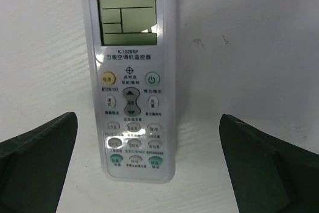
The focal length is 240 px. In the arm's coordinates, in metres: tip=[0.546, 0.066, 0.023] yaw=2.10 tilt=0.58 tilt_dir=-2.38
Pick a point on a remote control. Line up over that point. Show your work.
Remote control: at (132, 73)
Spot straight below the gripper: (147, 118)
Error right in the image ≈ -0.008 m
Error up in the image ≈ 0.030 m
Image right, in the arm's axes = (cos(yaw), sin(yaw)) = (cos(2.10), sin(2.10)) = (-0.505, 0.863)
Image up, in the arm's axes = (-sin(yaw), cos(yaw)) = (-0.863, -0.505)
Move = error right × image right + error up × image up = -0.008 × (-0.505, 0.863) + 0.030 × (-0.863, -0.505) = (-0.022, -0.022) m
New position = tip + move = (0.546, 0.066) + (-0.022, -0.022) = (0.524, 0.044) m
Length of the move = √((-0.022)² + (-0.022)²) = 0.031 m
Lined up to begin with (within 0.02 m)? 0.031 ≥ 0.02, so no
